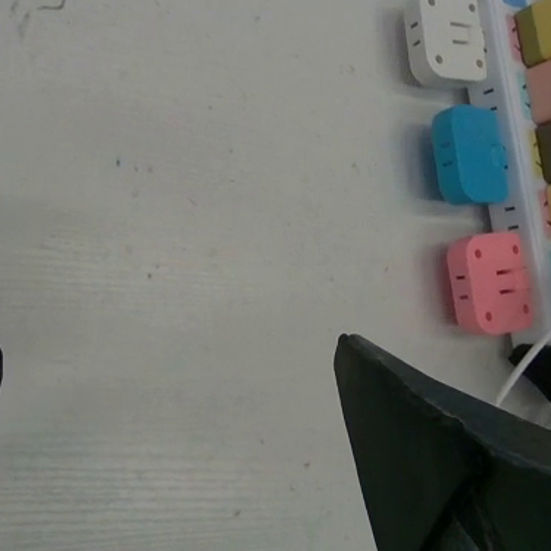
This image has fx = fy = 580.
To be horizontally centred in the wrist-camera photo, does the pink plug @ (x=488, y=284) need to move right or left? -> left
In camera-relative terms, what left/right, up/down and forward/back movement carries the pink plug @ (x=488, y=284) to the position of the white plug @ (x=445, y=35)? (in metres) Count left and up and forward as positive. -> +0.019, +0.171, +0.021
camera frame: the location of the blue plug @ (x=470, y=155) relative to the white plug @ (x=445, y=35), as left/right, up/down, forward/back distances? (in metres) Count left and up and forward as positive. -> -0.008, -0.086, -0.020
